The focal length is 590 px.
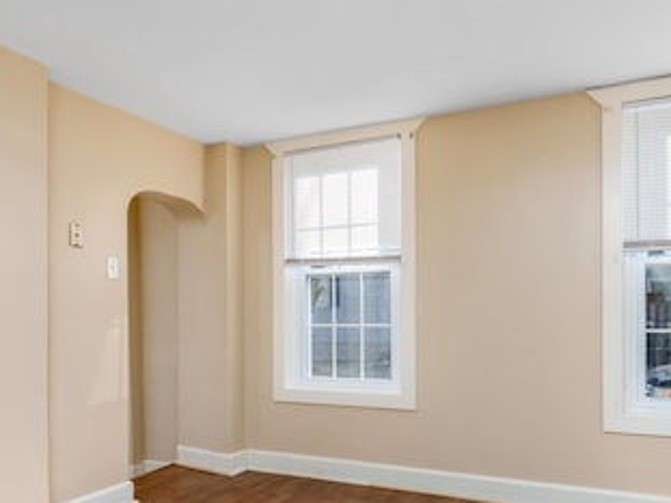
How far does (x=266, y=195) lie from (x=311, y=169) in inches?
16.0

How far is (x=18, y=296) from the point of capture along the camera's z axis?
9.21 feet

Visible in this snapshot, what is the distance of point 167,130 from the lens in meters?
4.16

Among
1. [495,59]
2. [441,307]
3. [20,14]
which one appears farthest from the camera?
[441,307]

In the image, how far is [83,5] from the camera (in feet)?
8.25

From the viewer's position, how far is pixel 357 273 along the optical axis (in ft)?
14.3

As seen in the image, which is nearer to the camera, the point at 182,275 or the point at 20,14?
the point at 20,14

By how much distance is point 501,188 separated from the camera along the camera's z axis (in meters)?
3.91

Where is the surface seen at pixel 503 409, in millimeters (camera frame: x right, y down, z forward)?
(1041, 1006, 3777)

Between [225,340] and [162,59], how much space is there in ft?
6.92

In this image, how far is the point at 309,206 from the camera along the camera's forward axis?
4.49 meters

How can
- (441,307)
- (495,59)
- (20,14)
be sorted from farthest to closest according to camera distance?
(441,307), (495,59), (20,14)

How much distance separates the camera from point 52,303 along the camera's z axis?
10.4 ft

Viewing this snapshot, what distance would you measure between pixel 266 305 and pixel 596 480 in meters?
2.46

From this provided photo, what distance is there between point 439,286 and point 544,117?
1194 mm

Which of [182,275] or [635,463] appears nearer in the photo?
[635,463]

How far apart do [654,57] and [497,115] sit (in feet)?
2.95

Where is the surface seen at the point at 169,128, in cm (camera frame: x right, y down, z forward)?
(-118, -85, 415)

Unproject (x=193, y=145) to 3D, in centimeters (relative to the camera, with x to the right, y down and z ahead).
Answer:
(-109, -78, 447)

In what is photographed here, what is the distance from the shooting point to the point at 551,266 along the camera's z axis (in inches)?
147

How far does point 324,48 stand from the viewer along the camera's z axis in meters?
3.03

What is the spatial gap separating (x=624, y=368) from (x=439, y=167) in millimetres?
1657
